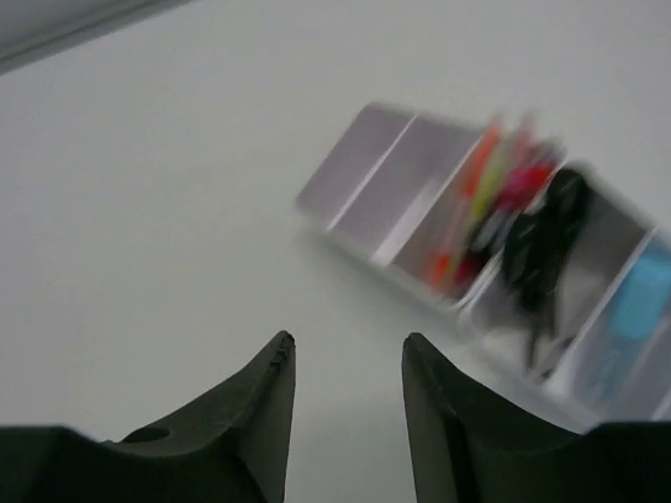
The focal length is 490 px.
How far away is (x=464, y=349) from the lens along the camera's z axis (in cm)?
33.8

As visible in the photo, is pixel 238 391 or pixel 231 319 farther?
pixel 231 319

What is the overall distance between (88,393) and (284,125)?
28.9 centimetres

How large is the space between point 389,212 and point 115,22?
416 millimetres

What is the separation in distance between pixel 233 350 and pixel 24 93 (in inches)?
15.70

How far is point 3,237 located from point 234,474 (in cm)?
53.9

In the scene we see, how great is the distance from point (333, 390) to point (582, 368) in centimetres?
18.5

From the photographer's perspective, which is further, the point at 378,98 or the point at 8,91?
the point at 8,91

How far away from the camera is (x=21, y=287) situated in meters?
0.475

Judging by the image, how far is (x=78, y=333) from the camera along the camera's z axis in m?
0.441

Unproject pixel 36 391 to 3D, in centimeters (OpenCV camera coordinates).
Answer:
(-26.7, 12.5, 43.7)

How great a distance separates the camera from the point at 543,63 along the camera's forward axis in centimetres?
37.9

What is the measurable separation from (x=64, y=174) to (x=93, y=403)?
23.3 cm

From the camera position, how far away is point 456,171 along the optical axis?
0.852ft

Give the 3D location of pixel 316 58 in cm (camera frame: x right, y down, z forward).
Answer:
(-1.7, -17.5, 44.5)

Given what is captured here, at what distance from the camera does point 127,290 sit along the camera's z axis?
1.435 ft

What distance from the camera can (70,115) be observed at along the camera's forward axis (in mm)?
519

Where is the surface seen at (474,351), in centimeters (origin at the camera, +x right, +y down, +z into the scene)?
(9.8, 7.1, 33.6)

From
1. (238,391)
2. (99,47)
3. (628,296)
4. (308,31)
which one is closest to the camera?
(238,391)

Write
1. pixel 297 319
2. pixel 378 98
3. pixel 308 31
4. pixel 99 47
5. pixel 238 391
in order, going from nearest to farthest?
pixel 238 391 → pixel 297 319 → pixel 378 98 → pixel 308 31 → pixel 99 47

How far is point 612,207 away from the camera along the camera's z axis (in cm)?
22.5

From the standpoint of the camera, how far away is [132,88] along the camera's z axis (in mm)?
503

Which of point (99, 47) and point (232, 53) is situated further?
point (99, 47)
